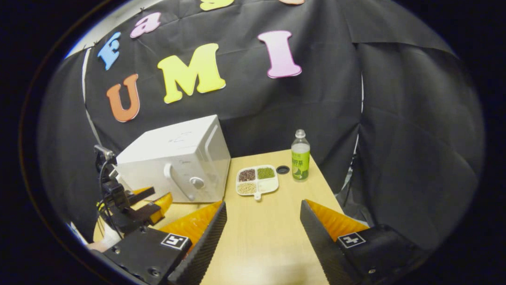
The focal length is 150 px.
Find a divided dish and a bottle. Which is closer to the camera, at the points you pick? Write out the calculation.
Divided dish: pixel (256, 180), depth ≈ 56.1 cm
Bottle: pixel (301, 161), depth ≈ 47.0 cm
Comparison: 47.0 < 56.1
Answer: bottle
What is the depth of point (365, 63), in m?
0.515
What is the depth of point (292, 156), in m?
0.482
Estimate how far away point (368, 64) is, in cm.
49.0
